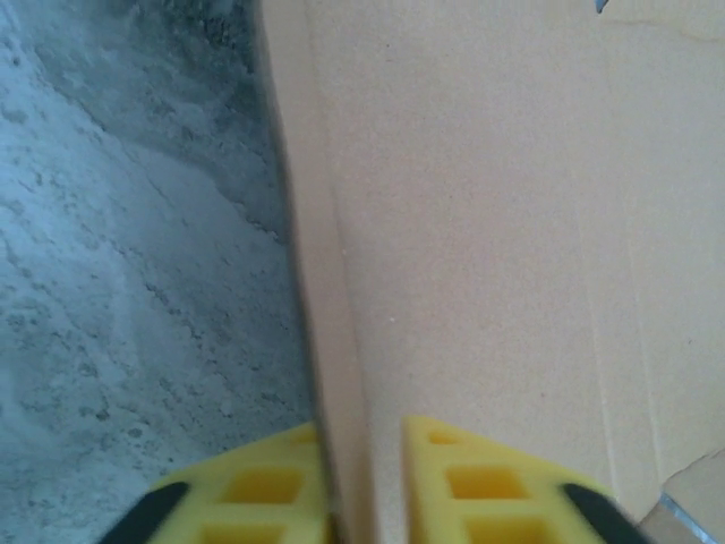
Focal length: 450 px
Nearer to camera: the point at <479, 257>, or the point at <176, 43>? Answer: The point at <176, 43>, I think.
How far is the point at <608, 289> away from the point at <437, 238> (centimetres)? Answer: I'd say 11.0 centimeters.
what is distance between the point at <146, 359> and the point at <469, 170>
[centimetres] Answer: Around 12.3 centimeters.
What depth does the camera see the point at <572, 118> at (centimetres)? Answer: The depth is 20.1 centimeters.
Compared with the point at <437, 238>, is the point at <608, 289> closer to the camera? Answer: no
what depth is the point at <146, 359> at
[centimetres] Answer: 10.2 centimeters or so.
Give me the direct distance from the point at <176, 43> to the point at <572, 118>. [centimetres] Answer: They're about 16.8 centimeters apart.
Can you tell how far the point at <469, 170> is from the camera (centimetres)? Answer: I'd estimate 16.5 centimeters.
